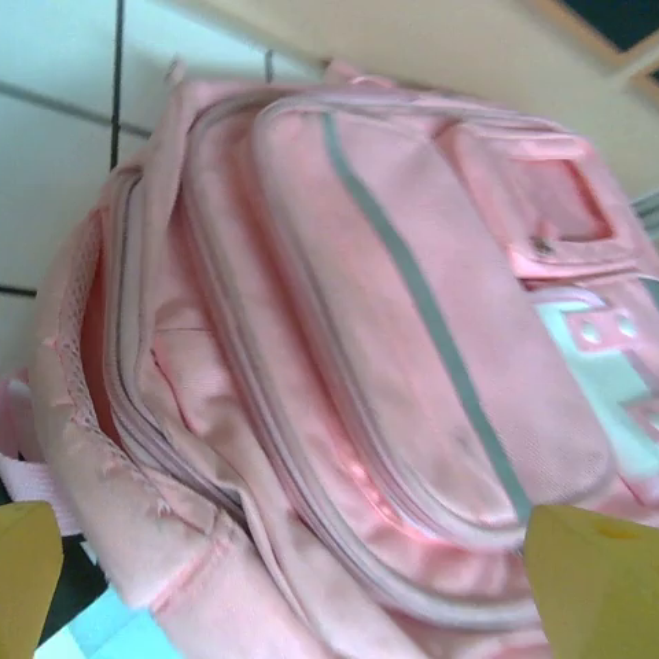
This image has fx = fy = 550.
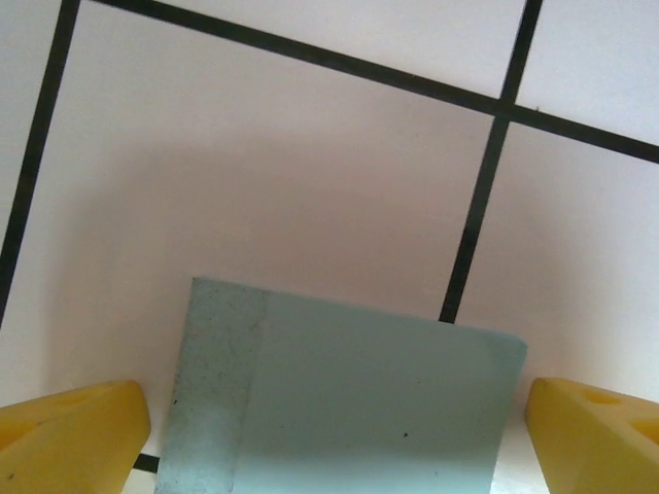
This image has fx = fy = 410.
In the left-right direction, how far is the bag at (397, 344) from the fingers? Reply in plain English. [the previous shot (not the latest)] The off-center distance of the bag at (397, 344) from the gripper centerline is 0.043 metres right.
